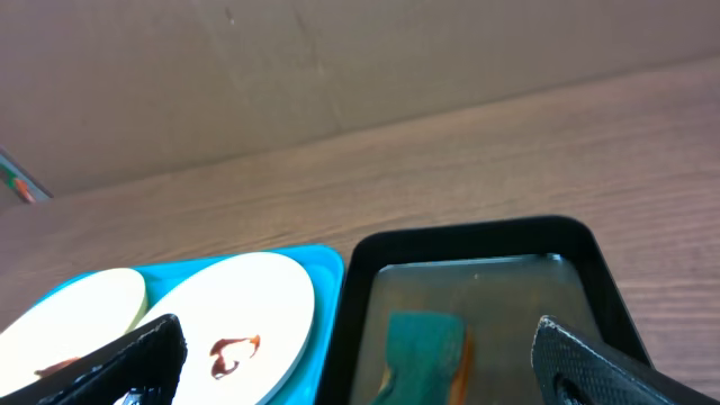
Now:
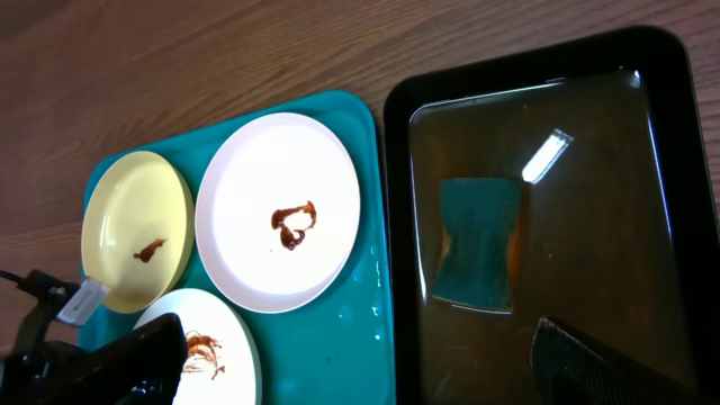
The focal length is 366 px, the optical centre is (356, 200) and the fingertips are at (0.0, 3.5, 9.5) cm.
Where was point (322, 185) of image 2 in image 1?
[277, 318]
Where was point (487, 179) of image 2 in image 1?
[433, 312]
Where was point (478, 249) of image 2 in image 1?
[417, 379]
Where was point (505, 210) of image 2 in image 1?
[448, 344]
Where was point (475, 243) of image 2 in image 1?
[414, 375]
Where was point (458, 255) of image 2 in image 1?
[395, 389]
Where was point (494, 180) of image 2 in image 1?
[440, 314]
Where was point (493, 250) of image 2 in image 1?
[432, 386]
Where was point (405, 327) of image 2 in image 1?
out of view
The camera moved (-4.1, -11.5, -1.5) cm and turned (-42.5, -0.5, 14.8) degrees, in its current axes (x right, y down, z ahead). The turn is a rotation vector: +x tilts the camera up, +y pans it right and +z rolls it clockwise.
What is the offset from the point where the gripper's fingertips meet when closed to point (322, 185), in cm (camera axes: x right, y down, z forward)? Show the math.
Same point in image 1: (277, 318)
Lens distortion: small
With the camera's turn undone = (277, 318) rotated by (42.5, 0.5, -14.8) degrees = (275, 53)
Shift in y = 53 - 185 = -132 px
Pixels from centre = 53 - 200 = -147 px
Depth = (focal length * move down - pixels from centre * move ahead) / shift = (366 * (-11.5) - (-147) * (-1.5)) / (-132) = (-4209 - 220.5) / (-132) = -4429.5 / (-132) = 33.6 cm
Right of the camera = (x - centre x) * depth / focal length = (322 - 356) * 33.6 / 366 = -3.1 cm
Down from the camera = (y - centre y) * depth / focal length = (185 - 200) * 33.6 / 366 = -1.4 cm
From the fingertips = (right, down, depth) - fingertips = (-3.1, -1.4, 33.6) - (0.0, 3.5, 9.5) = (-3.1, -4.9, 24.1) cm
Would closing now pinch that exact spot? no
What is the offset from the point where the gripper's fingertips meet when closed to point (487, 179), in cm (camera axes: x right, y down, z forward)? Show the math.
Same point in image 1: (433, 312)
Lens distortion: small
With the camera's turn undone = (433, 312) rotated by (42.5, 0.5, -14.8) degrees = (432, 1)
Shift in y = 1 - 179 = -178 px
Pixels from centre = 1 - 200 = -199 px
Depth = (focal length * move down - pixels from centre * move ahead) / shift = (366 * (-11.5) - (-199) * (-1.5)) / (-178) = (-4209 - 298.5) / (-178) = -4507.5 / (-178) = 25.3 cm
Right of the camera = (x - centre x) * depth / focal length = (487 - 356) * 25.3 / 366 = 9.1 cm
Down from the camera = (y - centre y) * depth / focal length = (179 - 200) * 25.3 / 366 = -1.5 cm
From the fingertips = (right, down, depth) - fingertips = (9.1, -1.5, 25.3) - (0.0, 3.5, 9.5) = (9.1, -5.0, 15.8) cm
Would closing now pinch that exact spot? no
